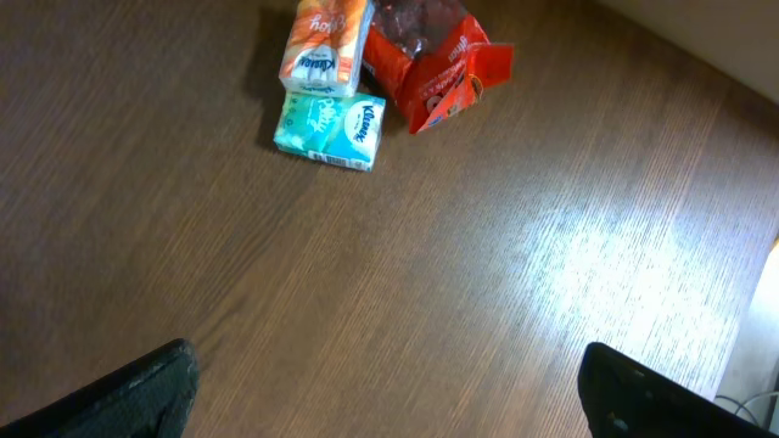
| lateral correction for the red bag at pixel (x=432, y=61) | Right 3 cm. |
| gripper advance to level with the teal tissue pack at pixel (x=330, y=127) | 22 cm. |
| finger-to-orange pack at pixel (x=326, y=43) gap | 24 cm. |
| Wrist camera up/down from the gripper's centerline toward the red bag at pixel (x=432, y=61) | Up. |
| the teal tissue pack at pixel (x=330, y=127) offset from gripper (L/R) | Left 4 cm. |
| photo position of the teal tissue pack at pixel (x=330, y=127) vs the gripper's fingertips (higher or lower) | Higher. |
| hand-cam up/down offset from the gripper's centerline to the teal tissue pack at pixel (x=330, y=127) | Up 1 cm. |
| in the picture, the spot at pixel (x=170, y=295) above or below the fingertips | Above. |
